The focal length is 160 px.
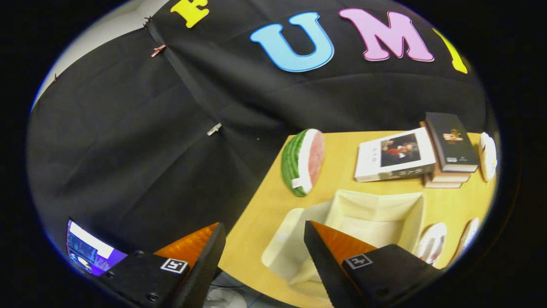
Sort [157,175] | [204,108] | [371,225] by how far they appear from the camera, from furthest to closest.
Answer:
[204,108] → [157,175] → [371,225]

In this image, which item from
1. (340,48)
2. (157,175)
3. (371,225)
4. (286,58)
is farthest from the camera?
(157,175)

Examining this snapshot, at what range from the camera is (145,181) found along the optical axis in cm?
66.5

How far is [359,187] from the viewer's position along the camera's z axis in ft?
1.58

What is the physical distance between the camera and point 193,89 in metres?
0.84

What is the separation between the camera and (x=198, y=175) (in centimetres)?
89.7

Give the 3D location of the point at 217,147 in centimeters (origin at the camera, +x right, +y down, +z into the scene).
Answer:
(-36.1, -4.8, 100.7)

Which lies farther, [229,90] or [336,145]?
[229,90]

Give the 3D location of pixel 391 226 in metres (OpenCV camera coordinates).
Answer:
(0.324, 0.217, 0.310)

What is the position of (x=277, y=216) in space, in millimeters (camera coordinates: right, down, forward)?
(19, 263, 555)

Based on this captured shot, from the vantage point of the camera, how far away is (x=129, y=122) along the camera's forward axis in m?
0.60

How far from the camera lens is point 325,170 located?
62.0 centimetres

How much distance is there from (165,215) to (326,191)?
2.755 ft

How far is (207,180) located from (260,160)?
385mm

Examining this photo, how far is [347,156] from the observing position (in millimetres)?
614

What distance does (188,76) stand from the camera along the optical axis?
77.7cm

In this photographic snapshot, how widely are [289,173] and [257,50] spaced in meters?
0.65

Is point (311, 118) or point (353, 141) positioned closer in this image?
point (353, 141)

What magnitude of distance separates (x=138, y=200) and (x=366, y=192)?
1.04 m

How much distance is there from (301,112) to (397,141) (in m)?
0.50

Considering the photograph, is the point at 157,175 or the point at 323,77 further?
the point at 157,175

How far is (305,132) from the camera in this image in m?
0.66

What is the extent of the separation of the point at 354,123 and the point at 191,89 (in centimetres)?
95.2
